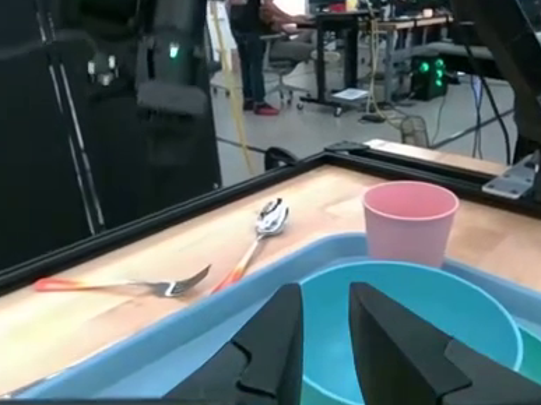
> Say someone nudges the pink cup straight toward the middle of the picture. Would it slide left or right?
Options: left | right
left
> If the gripper is at the image centre, which way, left or right, must it move in the image to get away from the pink cup?
Options: left | right
left
